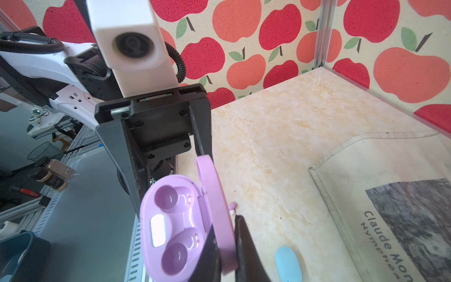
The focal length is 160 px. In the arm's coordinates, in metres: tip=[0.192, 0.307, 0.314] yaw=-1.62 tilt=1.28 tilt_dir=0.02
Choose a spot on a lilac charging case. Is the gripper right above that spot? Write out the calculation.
Lilac charging case: pixel (180, 209)
Going straight down, the gripper lands at: (227, 225)
Offset right in the image ≈ -0.029 m
Offset up in the image ≈ 0.008 m
Image right, in the arm's axes = (cos(yaw), sin(yaw)) = (cos(-1.62), sin(-1.62)) = (-0.049, -0.999)
Image up, in the arm's axes = (-sin(yaw), cos(yaw)) = (0.999, -0.049)
Move = offset right · image right + offset up · image up = -0.029 · (-0.049, -0.999) + 0.008 · (0.999, -0.049) = (0.009, 0.029) m
New position = tip + move = (0.192, 0.307) + (0.009, 0.029) = (0.201, 0.336) m
Length of the move = √(0.009² + 0.029²) = 0.030 m
Lined up (within 0.02 m)? 0.030 ≥ 0.02, so no
